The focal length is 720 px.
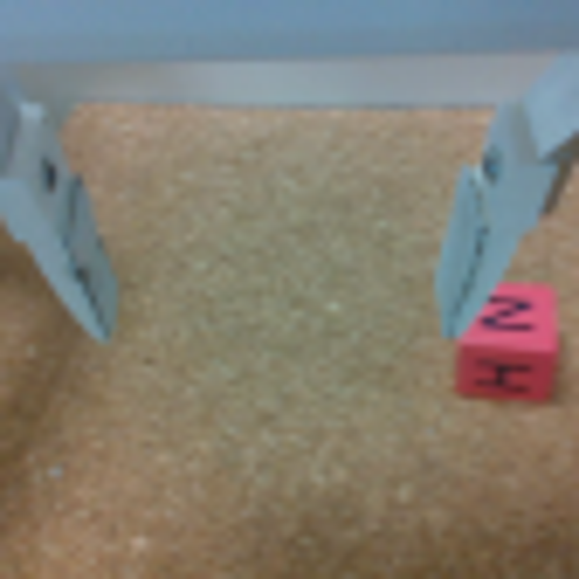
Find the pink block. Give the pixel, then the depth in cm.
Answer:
(506, 341), 27.6 cm

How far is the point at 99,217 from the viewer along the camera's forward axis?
1.299ft

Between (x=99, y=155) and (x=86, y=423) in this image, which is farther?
(x=99, y=155)

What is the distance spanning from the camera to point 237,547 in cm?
26.8

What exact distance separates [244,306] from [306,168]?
10.2 cm

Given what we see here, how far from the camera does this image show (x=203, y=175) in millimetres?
410

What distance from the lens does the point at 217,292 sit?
0.352 meters

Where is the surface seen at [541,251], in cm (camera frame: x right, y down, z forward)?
(11.7, -1.9, 35.0)

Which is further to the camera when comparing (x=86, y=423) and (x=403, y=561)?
(x=86, y=423)

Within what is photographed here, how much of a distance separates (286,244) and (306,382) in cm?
8.5

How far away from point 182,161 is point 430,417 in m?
0.214

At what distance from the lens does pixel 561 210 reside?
0.367 m

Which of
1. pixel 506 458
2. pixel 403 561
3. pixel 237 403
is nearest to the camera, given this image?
pixel 403 561

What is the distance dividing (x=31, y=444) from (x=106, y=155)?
192mm

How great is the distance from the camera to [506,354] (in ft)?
0.909

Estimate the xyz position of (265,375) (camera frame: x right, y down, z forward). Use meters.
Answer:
(-0.014, 0.037, 0.318)

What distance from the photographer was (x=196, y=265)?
1.198 feet

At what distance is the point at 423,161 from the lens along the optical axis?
0.401 m
